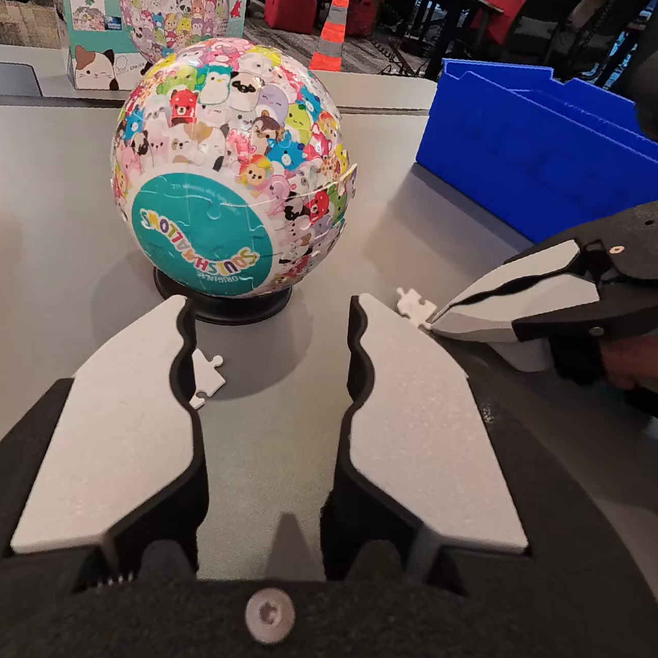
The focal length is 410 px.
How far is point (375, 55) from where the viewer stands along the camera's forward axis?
4.004 meters

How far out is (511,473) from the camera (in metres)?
0.075

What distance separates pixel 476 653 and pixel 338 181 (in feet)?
0.589

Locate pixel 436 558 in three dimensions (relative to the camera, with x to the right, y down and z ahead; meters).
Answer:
(0.015, 0.034, 0.064)

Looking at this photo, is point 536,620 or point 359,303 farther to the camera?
point 359,303

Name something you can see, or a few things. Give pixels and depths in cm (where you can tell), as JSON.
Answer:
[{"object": "colourful puzzle ball", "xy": [229, 168], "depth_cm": 16.3}, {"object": "orange cone", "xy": [333, 24], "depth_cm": 174.9}, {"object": "black ring stand", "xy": [221, 301]}, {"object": "blue bin", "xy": [530, 152], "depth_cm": 40.1}]

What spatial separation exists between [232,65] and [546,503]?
18.4cm

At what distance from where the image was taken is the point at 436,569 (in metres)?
0.066

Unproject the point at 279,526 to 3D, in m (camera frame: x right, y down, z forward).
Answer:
(-0.023, 0.083, 0.171)

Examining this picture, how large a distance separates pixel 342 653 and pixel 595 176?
41.6 centimetres

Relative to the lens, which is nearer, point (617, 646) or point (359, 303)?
point (617, 646)

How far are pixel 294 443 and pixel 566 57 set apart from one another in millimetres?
3565

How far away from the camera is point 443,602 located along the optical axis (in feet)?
0.172

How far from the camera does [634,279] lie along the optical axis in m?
0.219

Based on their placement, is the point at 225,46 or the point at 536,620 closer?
the point at 536,620

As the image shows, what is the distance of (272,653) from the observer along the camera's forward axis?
4.5 cm

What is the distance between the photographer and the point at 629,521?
0.230 metres

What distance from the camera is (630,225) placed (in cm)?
24.7
